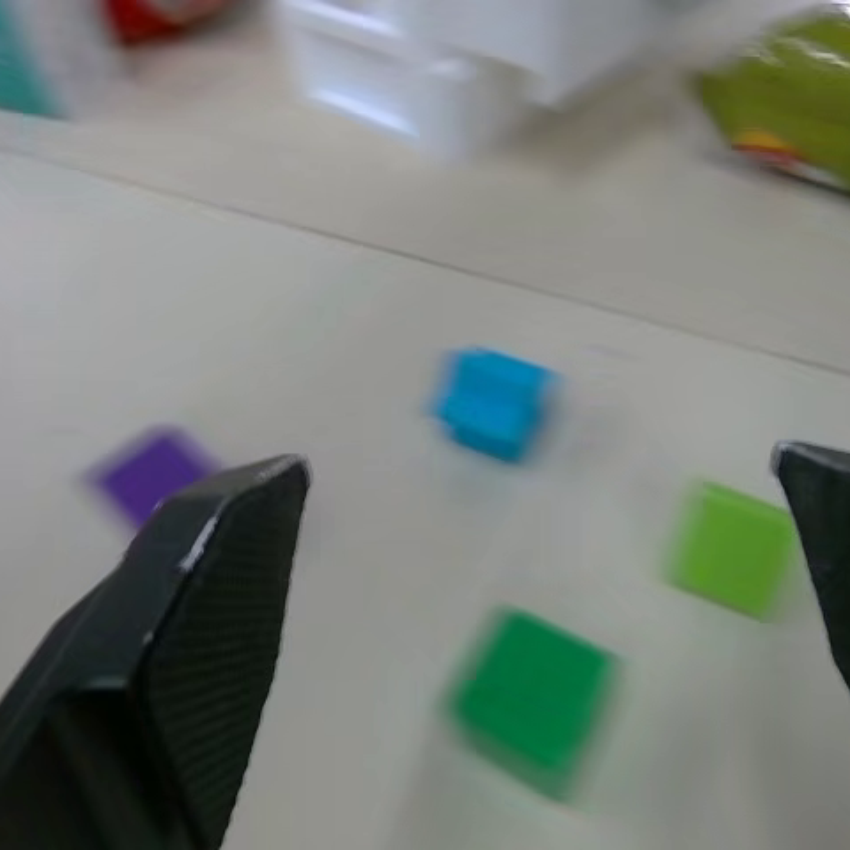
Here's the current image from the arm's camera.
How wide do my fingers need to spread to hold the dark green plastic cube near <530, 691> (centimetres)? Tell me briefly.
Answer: I'd say 2.8 cm.
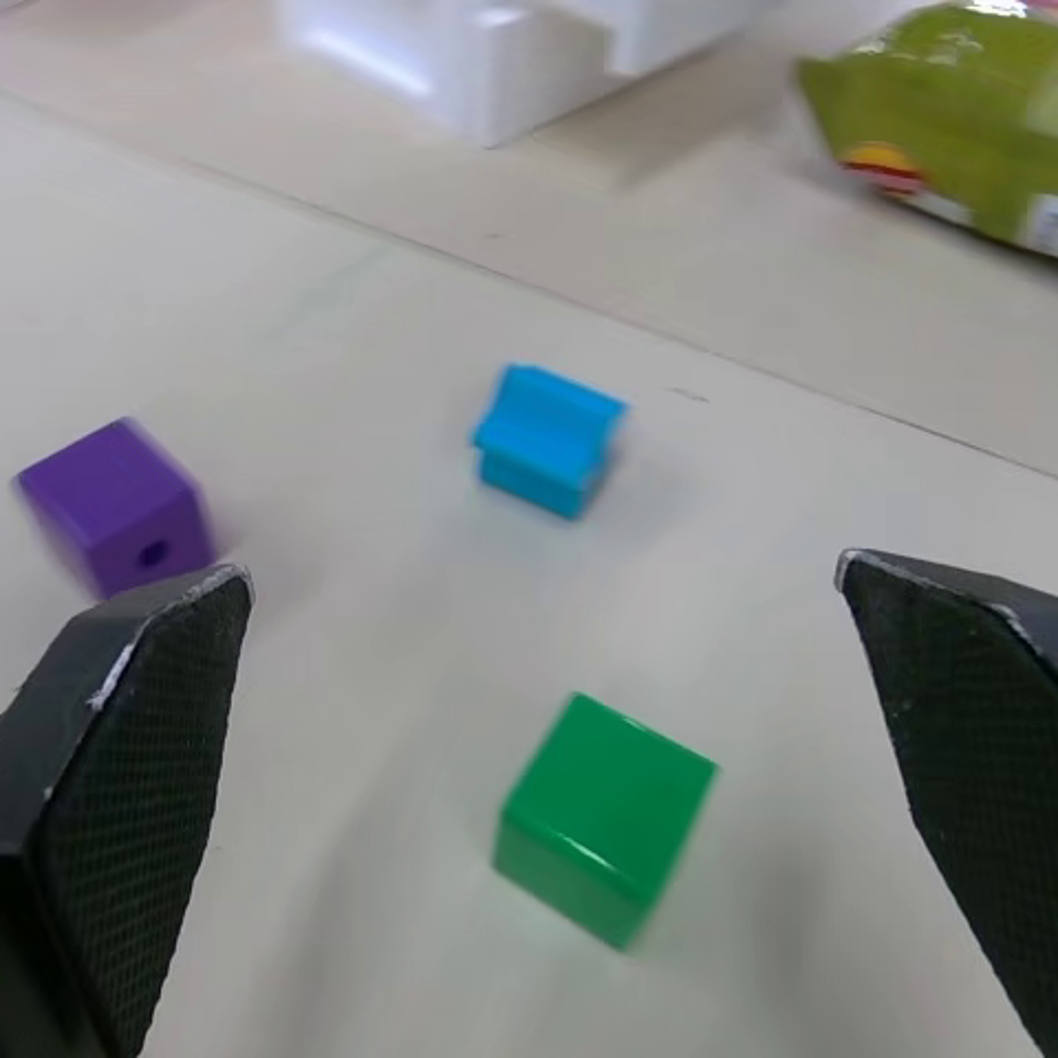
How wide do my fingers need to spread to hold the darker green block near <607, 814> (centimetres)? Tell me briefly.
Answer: I'd say 2.8 cm.
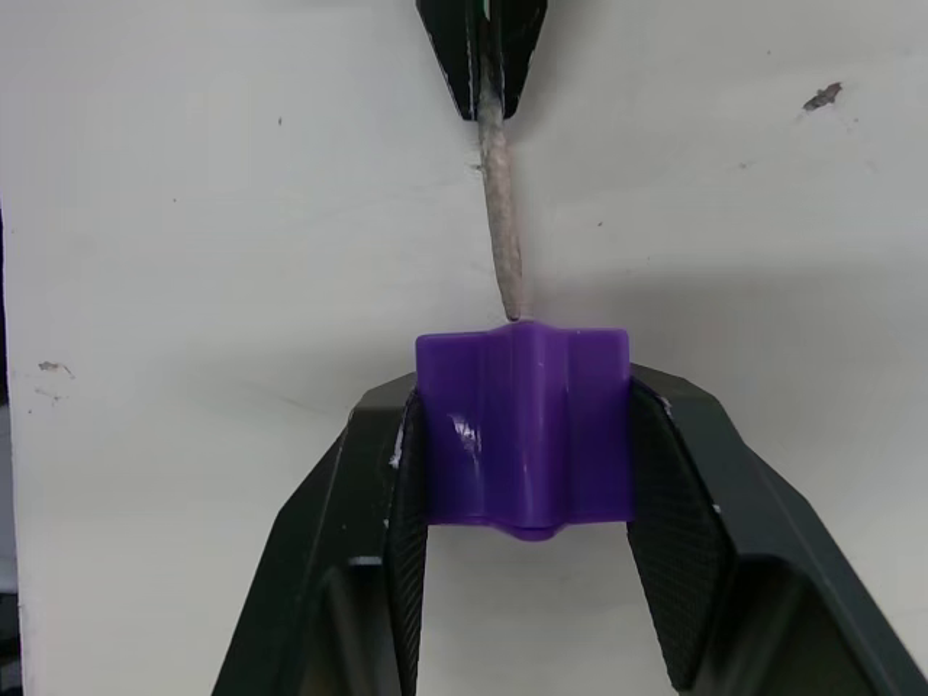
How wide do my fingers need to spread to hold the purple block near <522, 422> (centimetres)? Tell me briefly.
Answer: I'd say 2.9 cm.
